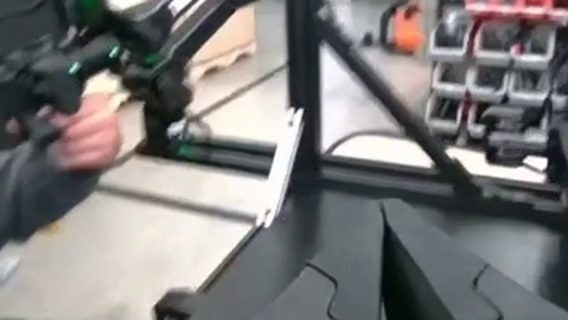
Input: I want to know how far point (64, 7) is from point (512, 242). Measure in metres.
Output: roughly 0.556 m
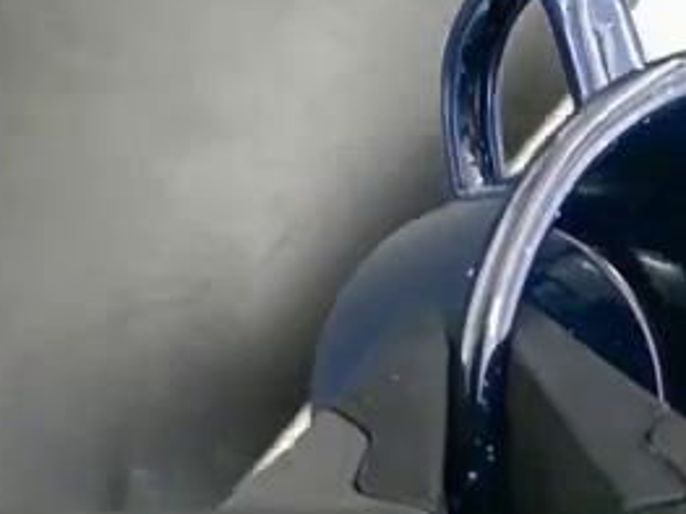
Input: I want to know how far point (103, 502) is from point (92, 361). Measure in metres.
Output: roughly 0.053 m
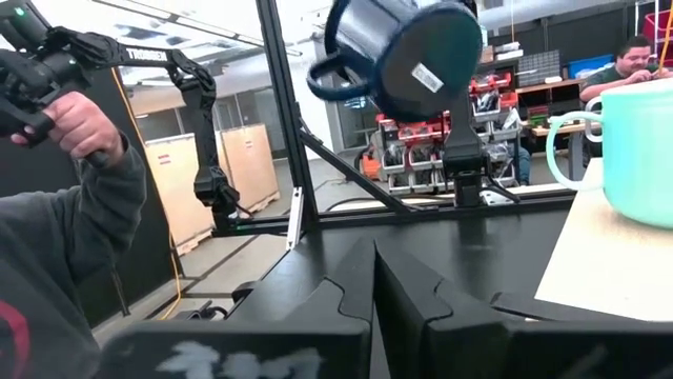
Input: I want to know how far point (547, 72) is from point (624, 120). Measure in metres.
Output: roughly 3.928 m
